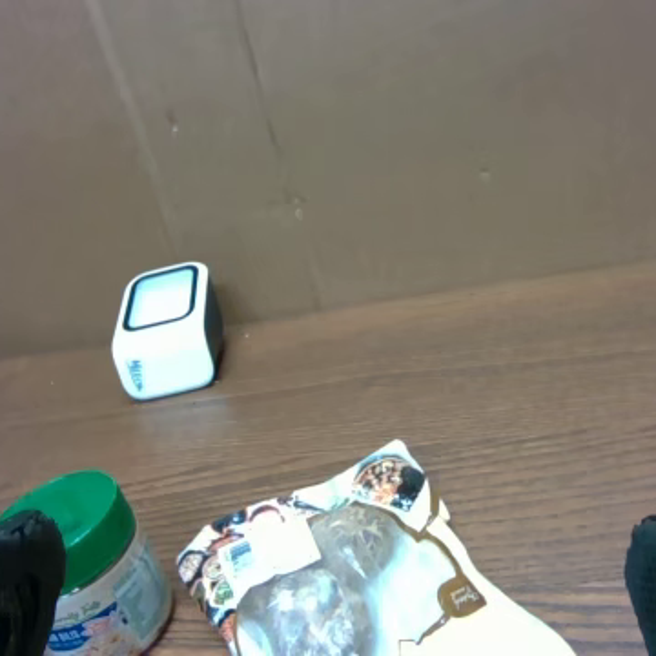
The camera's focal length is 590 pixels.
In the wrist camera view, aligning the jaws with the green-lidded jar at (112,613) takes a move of 4.5 inches left and 6.8 inches down.
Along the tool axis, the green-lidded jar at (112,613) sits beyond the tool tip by 5.0 inches.
